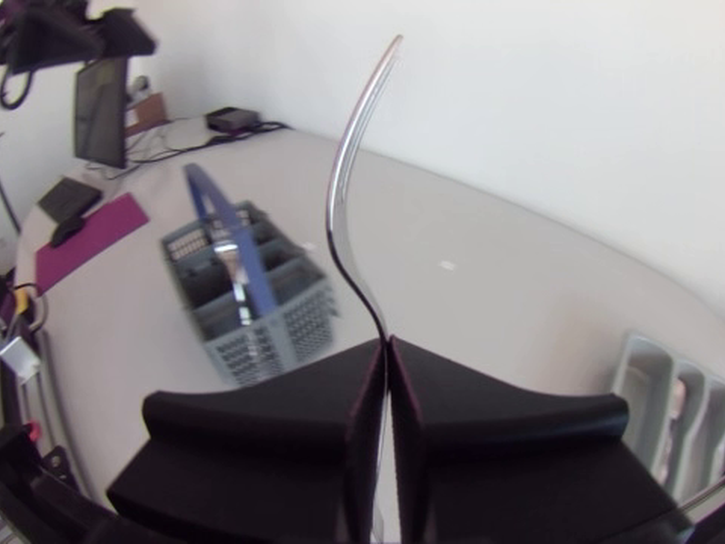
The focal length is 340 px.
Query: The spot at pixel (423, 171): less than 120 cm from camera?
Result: Yes
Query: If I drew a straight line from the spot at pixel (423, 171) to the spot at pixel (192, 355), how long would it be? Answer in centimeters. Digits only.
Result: 64
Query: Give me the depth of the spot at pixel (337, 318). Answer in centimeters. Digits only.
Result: 47
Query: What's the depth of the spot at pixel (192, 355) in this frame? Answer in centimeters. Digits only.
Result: 42
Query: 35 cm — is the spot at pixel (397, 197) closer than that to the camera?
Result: No
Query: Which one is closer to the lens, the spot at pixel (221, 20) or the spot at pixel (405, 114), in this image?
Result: spot at pixel (405, 114)
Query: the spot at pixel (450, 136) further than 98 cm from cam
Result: No
